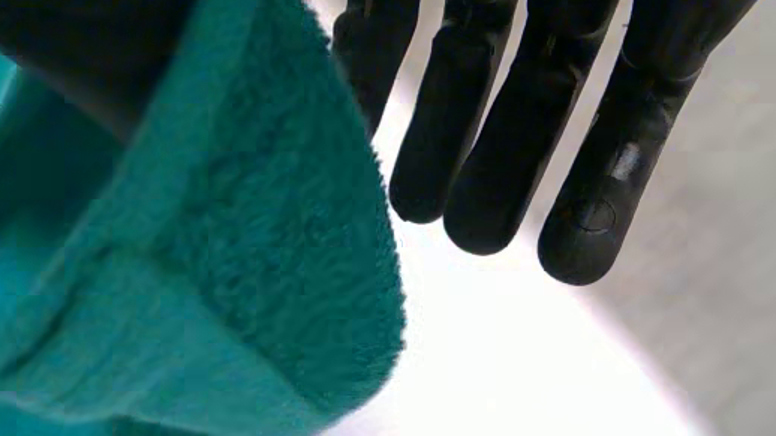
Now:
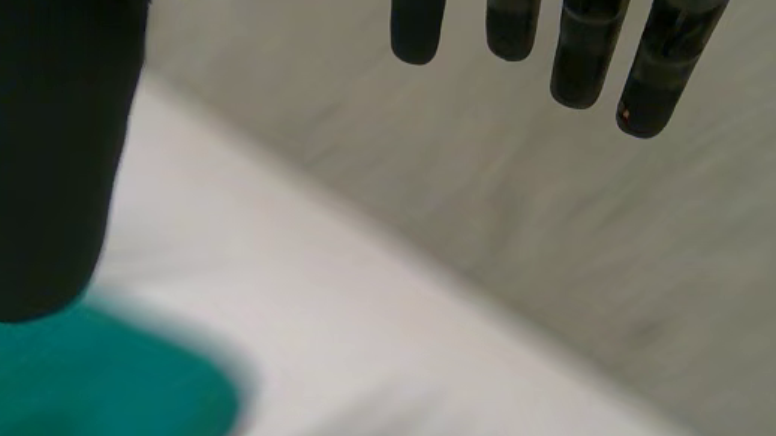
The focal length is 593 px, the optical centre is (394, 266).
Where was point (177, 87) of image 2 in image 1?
out of view
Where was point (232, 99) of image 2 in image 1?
out of view
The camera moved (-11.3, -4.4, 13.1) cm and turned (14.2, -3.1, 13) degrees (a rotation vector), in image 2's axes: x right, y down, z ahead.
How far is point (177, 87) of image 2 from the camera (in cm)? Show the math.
Match in image 1: out of view, so can't triangulate
Depth by eye ≈ 80.8 cm
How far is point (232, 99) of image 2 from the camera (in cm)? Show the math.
Match in image 1: out of view, so can't triangulate
Depth by eye ≈ 76.8 cm
